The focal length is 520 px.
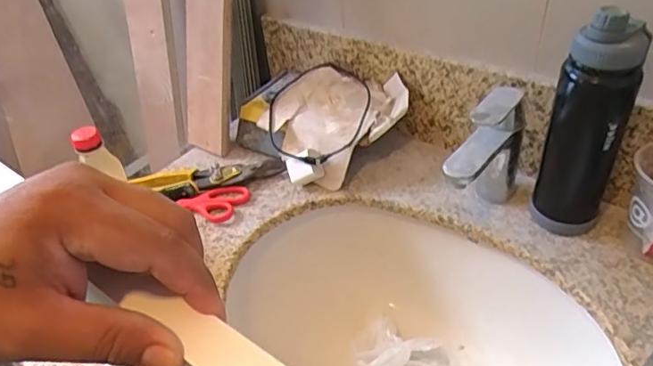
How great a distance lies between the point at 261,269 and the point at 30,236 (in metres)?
0.566

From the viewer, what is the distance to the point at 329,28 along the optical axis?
2.795ft

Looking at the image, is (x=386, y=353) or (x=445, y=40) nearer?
(x=386, y=353)

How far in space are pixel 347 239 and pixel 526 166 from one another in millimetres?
270

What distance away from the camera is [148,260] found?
21.3 centimetres

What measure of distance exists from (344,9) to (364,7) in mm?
31

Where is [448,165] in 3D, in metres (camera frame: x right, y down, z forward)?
(0.136, -0.020, 0.587)

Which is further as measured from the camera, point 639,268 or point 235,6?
point 235,6

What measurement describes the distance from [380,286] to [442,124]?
0.846 feet

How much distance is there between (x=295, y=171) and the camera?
2.440ft

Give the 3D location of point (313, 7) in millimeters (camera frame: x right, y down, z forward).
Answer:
(-21, -288, 859)

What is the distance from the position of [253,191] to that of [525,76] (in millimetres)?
404

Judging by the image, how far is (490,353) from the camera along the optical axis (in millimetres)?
725

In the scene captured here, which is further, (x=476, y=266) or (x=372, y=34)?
(x=372, y=34)

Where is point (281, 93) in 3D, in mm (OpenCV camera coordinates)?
(-69, -139, 806)

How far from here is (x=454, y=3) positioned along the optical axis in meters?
0.737

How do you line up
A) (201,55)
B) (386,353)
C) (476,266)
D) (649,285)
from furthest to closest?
(201,55)
(476,266)
(386,353)
(649,285)

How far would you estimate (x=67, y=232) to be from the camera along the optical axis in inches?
8.11

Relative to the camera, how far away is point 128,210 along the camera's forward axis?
8.50 inches

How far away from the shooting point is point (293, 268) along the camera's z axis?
2.506 feet

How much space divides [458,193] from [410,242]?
0.097 m

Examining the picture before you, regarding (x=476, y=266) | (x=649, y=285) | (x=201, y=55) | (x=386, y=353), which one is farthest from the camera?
(x=201, y=55)

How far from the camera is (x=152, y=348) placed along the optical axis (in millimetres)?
215
